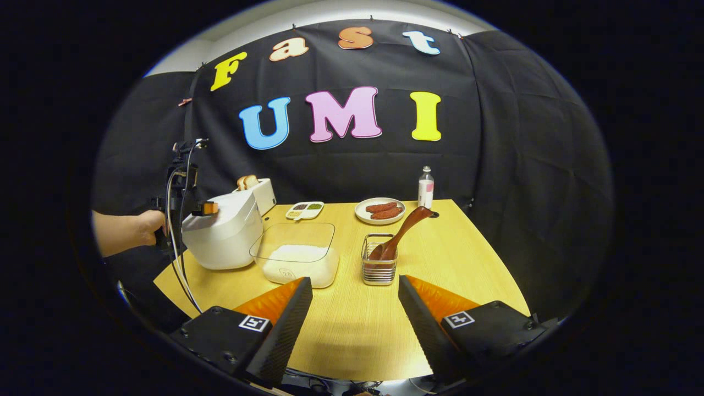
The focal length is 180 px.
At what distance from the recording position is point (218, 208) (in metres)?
0.443

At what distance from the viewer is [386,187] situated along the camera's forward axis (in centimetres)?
91.2

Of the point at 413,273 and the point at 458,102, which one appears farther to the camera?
the point at 458,102

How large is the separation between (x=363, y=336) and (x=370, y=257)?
0.654 feet

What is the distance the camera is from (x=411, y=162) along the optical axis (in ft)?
2.782

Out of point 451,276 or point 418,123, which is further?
point 418,123

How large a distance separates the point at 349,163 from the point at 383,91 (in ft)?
1.517

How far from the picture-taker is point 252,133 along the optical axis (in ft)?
2.558

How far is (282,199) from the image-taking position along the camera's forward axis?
38.18 inches

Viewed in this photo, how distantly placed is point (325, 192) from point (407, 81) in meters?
0.816

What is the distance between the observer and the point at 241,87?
0.623 metres

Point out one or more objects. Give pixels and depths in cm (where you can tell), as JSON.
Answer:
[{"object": "wire chopstick holder", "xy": [379, 267]}, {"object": "yellow wood table", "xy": [440, 258], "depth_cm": 41.4}, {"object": "white rice cooker", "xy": [223, 234], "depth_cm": 37.4}, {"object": "bottle", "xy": [426, 188], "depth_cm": 64.7}]

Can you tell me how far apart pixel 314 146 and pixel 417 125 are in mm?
533

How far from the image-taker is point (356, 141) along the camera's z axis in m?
0.818

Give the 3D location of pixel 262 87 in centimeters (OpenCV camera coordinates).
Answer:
(-49.4, -71.4, 66.5)

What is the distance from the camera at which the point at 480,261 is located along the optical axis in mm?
358

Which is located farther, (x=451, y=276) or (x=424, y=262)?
(x=424, y=262)

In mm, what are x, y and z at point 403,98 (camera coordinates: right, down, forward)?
(251, -585, 709)
